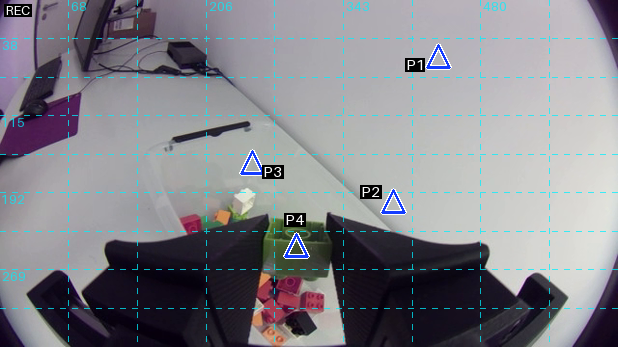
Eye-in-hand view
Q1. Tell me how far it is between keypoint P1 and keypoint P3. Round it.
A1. 0.40 meters.

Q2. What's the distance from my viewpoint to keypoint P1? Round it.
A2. 0.33 meters.

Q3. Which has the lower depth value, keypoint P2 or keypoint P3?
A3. Keypoint P3.

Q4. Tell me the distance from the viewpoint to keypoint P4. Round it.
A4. 0.09 meters.

